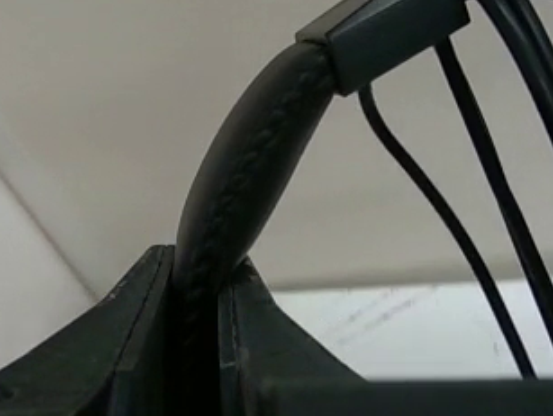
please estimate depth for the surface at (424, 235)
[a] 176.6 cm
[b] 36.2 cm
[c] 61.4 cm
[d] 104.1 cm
c
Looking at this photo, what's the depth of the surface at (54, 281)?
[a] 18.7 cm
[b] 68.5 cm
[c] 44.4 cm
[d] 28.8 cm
b
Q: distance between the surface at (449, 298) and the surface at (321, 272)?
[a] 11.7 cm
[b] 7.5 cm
a
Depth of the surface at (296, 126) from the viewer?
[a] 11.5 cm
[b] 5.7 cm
a
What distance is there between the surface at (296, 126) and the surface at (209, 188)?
1.7 cm
